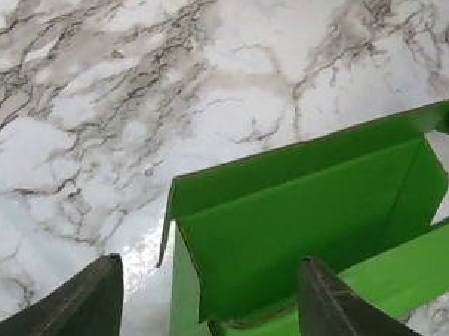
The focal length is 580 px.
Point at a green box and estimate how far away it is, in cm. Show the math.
Location: (350, 197)
Edge pixels: (173, 301), (446, 183)
Span in pixels = sqrt((446 - 173)^2 + (301 - 183)^2) = 297 px
True span ≈ 12.0 cm
Distance = focal length * true span / span in pixels = 580 * 12.0 / 297 = 23.4 cm
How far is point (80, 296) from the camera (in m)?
0.11
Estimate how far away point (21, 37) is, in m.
0.29
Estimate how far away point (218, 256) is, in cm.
21.4
